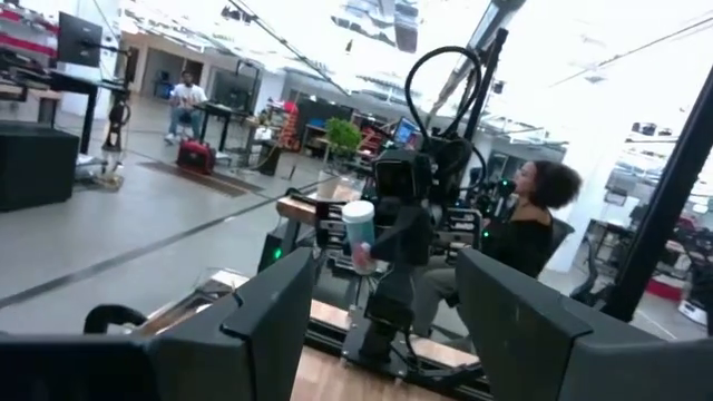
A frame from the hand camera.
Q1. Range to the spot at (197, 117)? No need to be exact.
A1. About 5.5 meters.

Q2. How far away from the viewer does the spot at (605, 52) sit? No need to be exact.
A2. About 3.8 meters.

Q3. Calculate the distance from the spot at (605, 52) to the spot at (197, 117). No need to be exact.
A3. About 5.4 meters.

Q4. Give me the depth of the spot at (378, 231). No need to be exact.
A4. About 0.4 meters.

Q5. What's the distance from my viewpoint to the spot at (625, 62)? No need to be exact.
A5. About 3.8 meters.

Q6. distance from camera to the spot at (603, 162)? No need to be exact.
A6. About 4.4 meters.

